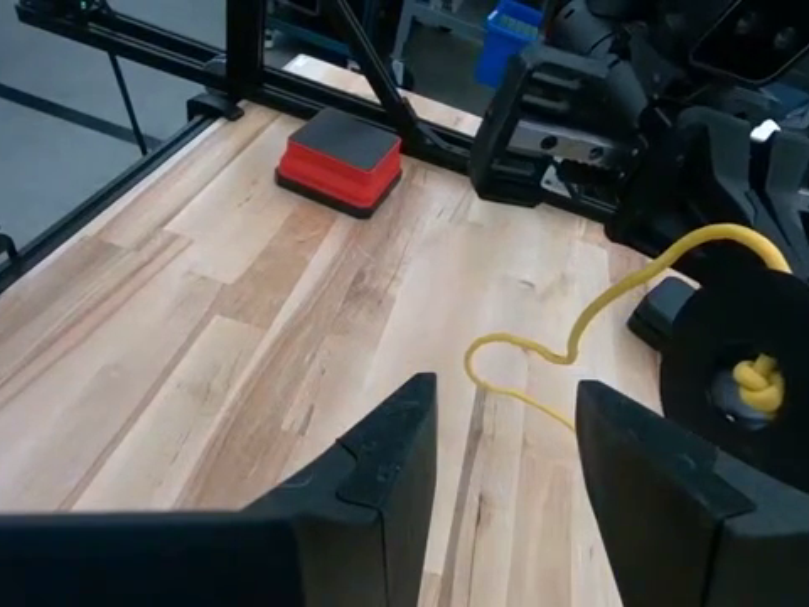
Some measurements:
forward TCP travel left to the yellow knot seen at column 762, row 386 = 1.3 inches.
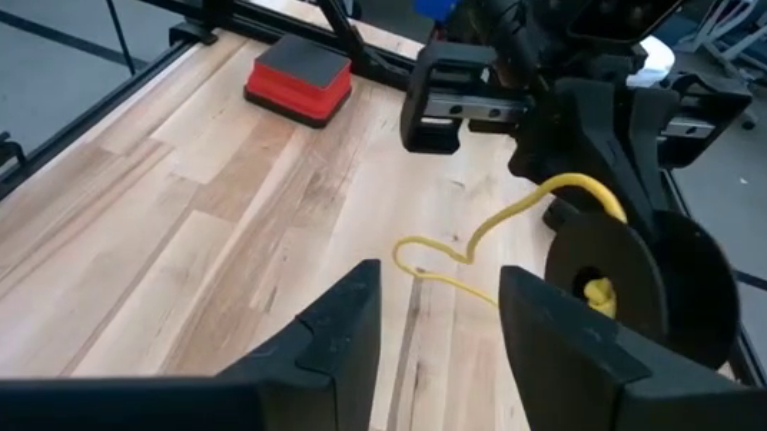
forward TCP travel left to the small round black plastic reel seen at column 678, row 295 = 2.1 inches.
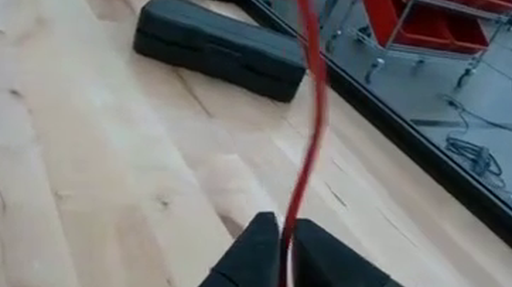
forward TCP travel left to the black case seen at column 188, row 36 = 12.6 inches.
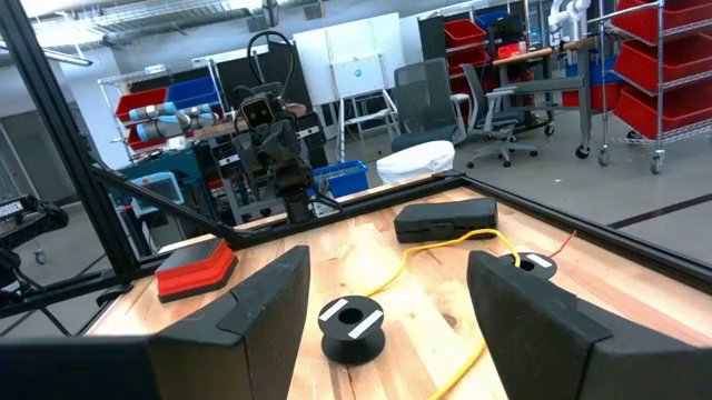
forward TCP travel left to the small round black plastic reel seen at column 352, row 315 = 8.5 inches.
